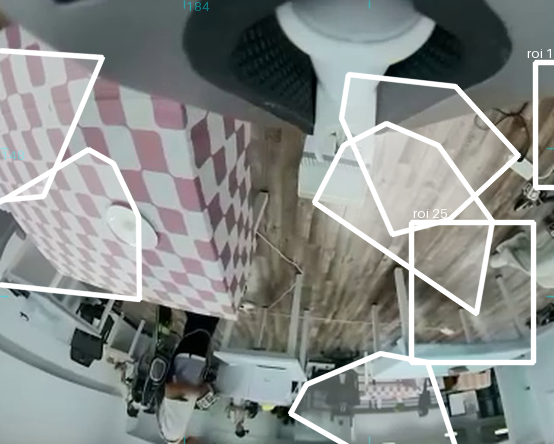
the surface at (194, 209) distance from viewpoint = 0.49 m.
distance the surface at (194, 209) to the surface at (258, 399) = 1.52 m.
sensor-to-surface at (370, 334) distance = 2.69 m.
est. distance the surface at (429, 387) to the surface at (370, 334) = 1.98 m.
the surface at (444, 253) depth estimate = 1.41 m.
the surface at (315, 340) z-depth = 3.11 m.
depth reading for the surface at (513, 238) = 1.10 m.
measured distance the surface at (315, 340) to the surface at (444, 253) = 2.40 m.
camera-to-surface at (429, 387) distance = 2.85 m.
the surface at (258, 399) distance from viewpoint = 1.37 m.
